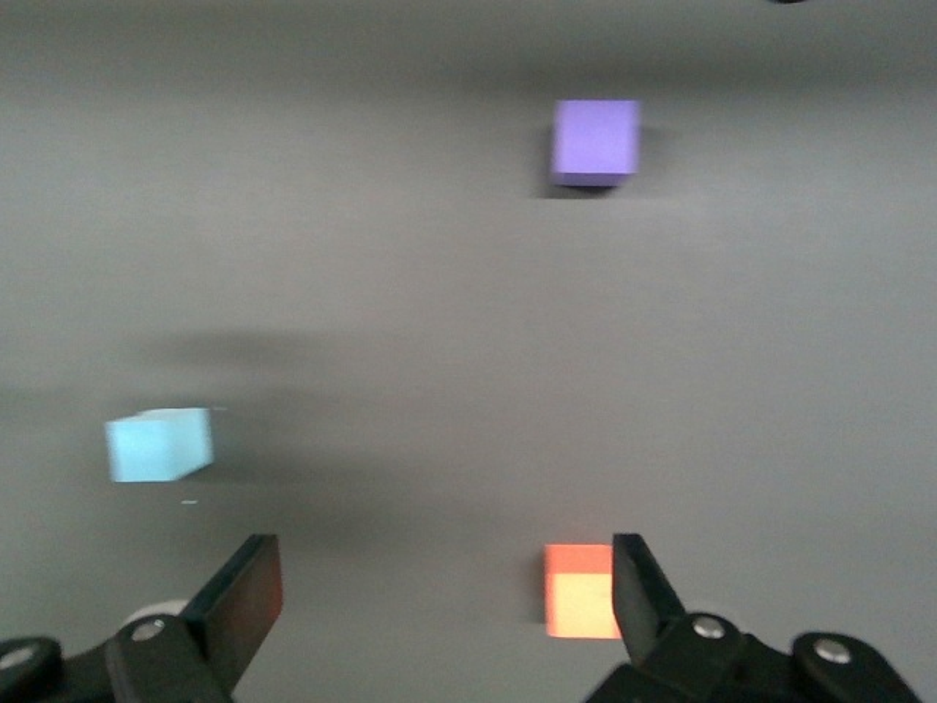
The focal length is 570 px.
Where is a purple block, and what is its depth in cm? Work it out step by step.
Location: (596, 132)
Edge pixels: (554, 141), (638, 144)
Apparent size = √((638 − 554)² + (144 − 141)²) = 84 px
True size ≈ 7.1 cm
Depth = focal length × true size ÷ apparent size = 570 × 7.1 ÷ 84 = 48.2 cm
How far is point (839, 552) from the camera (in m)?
0.552
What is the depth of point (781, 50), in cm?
51.0
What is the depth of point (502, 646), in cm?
59.3
